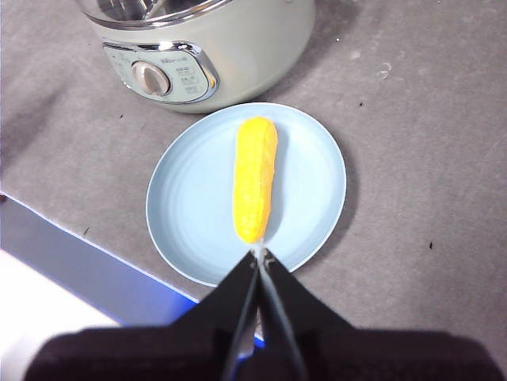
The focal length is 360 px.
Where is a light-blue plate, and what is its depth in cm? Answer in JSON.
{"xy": [188, 198], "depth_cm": 38.3}
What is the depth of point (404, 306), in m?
0.29
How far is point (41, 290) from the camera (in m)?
0.40
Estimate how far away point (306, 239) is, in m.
0.33
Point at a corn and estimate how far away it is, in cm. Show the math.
Pixel: (256, 139)
Endpoints: (250, 242), (258, 116)
Size in pixels = sqrt((258 - 250)^2 + (242 - 116)^2) = 126 px
Actual size: about 13.0 cm
Distance = focal length * actual size / size in pixels = 360 * 13.0 / 126 = 37.1 cm
